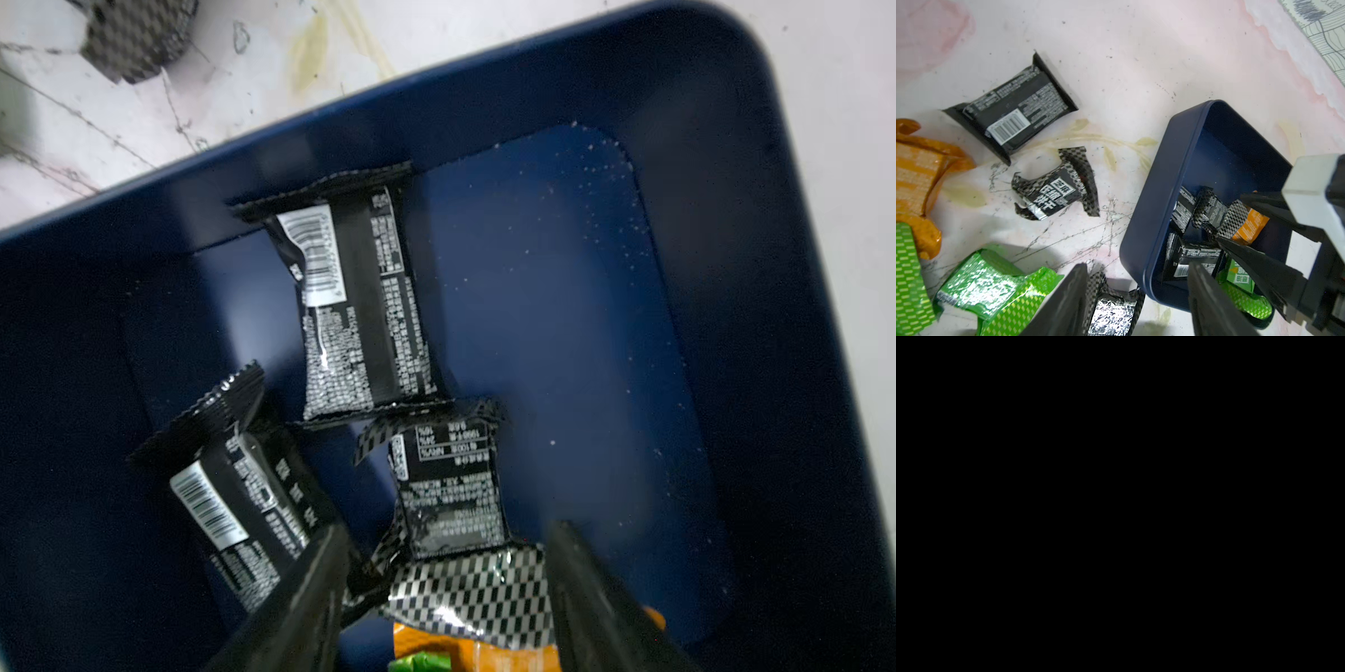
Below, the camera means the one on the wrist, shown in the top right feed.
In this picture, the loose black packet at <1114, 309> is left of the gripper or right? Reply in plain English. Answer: The answer is left.
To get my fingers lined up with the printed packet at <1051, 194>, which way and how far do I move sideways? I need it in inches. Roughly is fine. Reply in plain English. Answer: Estimate: 3 inches to the left.
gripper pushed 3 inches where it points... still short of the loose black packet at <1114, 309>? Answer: No.
